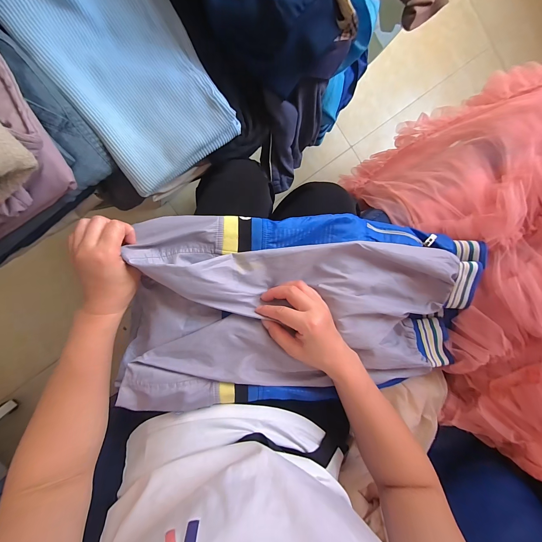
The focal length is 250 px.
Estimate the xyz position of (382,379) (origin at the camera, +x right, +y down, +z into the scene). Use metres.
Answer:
(0.175, 0.170, 0.398)

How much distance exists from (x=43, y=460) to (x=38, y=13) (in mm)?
503

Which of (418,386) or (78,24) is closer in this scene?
(78,24)

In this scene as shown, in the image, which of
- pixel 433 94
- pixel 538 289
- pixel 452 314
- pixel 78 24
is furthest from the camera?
pixel 433 94

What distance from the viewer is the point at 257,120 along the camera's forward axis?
38.8cm

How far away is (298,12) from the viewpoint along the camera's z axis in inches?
12.00

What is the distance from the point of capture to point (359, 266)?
36.6 centimetres

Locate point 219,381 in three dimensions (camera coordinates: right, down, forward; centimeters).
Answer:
(-6.9, 14.8, 34.1)

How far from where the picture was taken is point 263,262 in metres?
0.34

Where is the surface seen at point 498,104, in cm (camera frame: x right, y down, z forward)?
(43.3, -31.7, 48.4)

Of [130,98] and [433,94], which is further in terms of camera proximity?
[433,94]

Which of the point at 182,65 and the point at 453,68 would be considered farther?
the point at 453,68

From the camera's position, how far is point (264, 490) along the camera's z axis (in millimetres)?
240

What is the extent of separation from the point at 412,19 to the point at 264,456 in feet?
2.15

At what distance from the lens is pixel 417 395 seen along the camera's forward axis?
0.45 m

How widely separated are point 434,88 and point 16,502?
1295mm

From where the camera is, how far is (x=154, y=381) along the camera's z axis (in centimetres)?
33.4

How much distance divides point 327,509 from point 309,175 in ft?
2.71

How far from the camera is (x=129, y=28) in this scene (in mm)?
332

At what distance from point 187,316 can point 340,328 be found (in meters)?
0.22

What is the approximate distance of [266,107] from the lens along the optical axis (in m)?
0.38

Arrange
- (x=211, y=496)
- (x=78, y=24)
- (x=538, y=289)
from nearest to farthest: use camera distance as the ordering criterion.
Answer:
(x=211, y=496)
(x=78, y=24)
(x=538, y=289)

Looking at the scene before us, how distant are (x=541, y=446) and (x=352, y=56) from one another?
0.69 m
